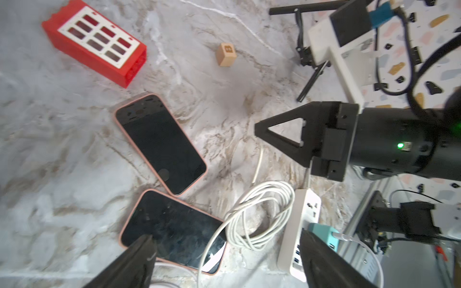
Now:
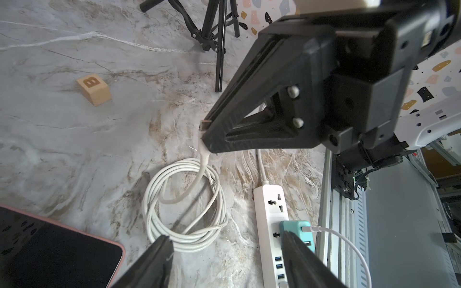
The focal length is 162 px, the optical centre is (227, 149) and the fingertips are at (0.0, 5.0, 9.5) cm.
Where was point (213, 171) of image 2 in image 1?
[272, 156]
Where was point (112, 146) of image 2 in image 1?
[219, 98]
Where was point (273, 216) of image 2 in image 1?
[307, 216]
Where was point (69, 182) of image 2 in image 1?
[190, 106]
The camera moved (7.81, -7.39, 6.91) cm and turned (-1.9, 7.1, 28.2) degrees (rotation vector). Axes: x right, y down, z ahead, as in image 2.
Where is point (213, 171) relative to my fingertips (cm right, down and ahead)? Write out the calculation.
In image 1: (272, 156)
Lens distortion: small
Without the rotation = (272, 156) rotated by (1.9, -7.1, -28.2) degrees = (249, 134)
Shift in y = 134 - 171 = -37 px
Pixels from centre = 134 - 149 = -15 px
Depth = (focal length * move down - pixels from centre * move ahead) / shift = (162 * (-7.39) - (-15) * 6.91) / (-37) = (-1197.18 - (-103.65)) / (-37) = -1093.53 / (-37) = 29.6 cm
Right of the camera ~ -2.6 cm
Down from the camera ~ 3.8 cm
From the fingertips = (right, down, depth) - fingertips = (-2.6, 3.8, 29.6) - (0.0, 5.0, 9.5) = (-2.6, -1.2, 20.1) cm
Between the fingers? no
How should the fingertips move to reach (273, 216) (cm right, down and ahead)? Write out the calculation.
In image 1: (307, 216)
Lens distortion: small
Without the rotation = (307, 216) rotated by (1.9, -7.1, -28.2) degrees = (302, 168)
Shift in y = 168 - 216 = -48 px
Pixels from centre = 168 - 149 = 19 px
Depth = (focal length * move down - pixels from centre * move ahead) / shift = (162 * (-7.39) - 19 * 6.91) / (-48) = (-1197.18 - 131.29) / (-48) = -1328.47 / (-48) = 27.7 cm
Right of the camera ~ 7.9 cm
Down from the camera ~ 10.7 cm
From the fingertips = (right, down, depth) - fingertips = (7.9, 10.7, 27.7) - (0.0, 5.0, 9.5) = (7.9, 5.7, 18.2) cm
Between the fingers? no
